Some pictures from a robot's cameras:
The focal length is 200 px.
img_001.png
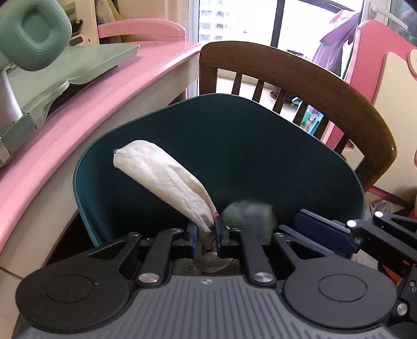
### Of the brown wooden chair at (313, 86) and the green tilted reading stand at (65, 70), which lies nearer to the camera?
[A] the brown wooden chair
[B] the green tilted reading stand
[B]

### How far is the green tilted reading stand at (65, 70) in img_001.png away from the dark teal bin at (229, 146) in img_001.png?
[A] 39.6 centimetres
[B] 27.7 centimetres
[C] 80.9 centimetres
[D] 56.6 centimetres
[B]

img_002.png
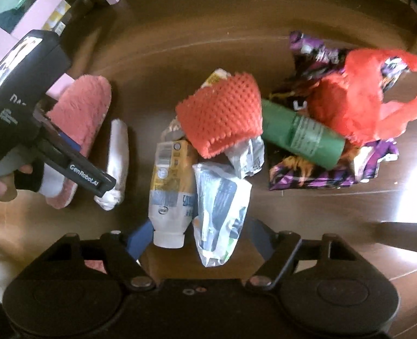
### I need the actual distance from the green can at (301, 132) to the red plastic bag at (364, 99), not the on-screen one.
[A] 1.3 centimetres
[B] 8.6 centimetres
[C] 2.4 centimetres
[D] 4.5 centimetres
[B]

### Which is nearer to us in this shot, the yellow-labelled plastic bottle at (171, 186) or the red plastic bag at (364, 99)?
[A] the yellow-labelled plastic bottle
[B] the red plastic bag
[B]

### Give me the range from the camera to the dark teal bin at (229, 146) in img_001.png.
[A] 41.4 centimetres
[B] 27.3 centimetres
[B]

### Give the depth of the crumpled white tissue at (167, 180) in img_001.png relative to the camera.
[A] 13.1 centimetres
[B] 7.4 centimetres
[A]

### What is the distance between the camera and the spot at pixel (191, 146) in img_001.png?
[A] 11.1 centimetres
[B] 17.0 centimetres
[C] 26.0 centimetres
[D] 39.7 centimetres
[C]

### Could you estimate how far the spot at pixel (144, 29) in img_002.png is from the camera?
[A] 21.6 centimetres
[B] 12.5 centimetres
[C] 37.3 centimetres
[C]

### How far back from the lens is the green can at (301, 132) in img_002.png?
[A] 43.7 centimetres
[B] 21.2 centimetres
[B]

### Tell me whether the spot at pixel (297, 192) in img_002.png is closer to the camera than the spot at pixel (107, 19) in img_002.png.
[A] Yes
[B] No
[A]

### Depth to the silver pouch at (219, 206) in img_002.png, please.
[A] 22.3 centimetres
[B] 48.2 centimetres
[A]

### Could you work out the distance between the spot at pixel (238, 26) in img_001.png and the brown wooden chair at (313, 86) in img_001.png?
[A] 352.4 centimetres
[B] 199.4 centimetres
[B]

